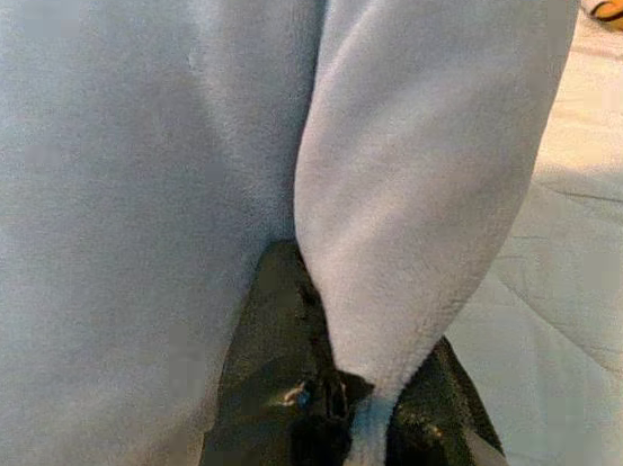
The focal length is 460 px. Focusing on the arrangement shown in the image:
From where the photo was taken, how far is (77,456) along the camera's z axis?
7.8 centimetres

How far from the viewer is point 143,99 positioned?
0.309 feet

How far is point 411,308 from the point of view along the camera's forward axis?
63mm

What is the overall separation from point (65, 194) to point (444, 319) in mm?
74

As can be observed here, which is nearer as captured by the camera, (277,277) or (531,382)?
(277,277)

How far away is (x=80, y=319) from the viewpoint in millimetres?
84

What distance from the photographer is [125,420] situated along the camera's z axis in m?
0.080

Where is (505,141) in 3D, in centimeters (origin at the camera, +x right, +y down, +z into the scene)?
(2.7, -1.3, 6.6)

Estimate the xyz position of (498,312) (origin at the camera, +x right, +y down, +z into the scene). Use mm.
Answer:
(107, 46, 270)

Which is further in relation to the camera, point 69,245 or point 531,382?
point 531,382

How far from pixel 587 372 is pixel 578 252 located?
0.258 ft

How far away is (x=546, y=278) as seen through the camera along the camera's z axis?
0.277m

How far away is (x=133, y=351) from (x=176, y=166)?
0.037m

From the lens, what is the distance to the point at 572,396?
22.8 centimetres

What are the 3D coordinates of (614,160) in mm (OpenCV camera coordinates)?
(208, -50, 326)

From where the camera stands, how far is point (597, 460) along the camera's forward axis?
20.7cm

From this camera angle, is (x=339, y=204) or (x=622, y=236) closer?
(x=339, y=204)

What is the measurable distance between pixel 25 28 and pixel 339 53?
7.0 centimetres

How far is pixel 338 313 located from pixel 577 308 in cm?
24.0

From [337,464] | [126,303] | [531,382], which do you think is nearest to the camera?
[337,464]

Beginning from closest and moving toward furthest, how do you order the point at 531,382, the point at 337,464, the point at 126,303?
the point at 337,464
the point at 126,303
the point at 531,382

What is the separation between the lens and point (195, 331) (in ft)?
0.292
